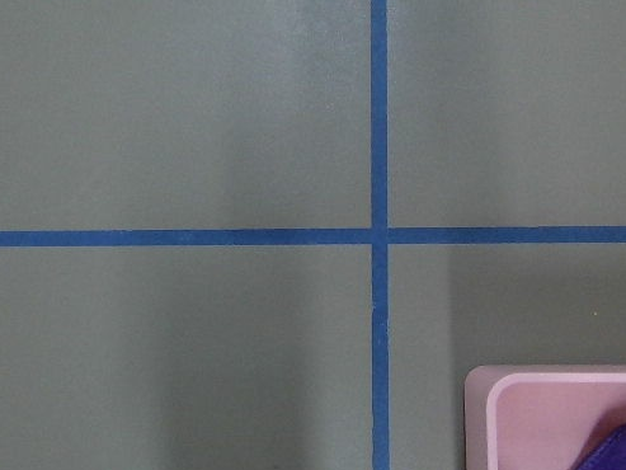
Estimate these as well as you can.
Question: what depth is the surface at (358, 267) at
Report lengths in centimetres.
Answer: 36.0 centimetres

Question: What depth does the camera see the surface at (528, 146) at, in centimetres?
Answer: 35.9 centimetres

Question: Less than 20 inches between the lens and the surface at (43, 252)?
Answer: Yes

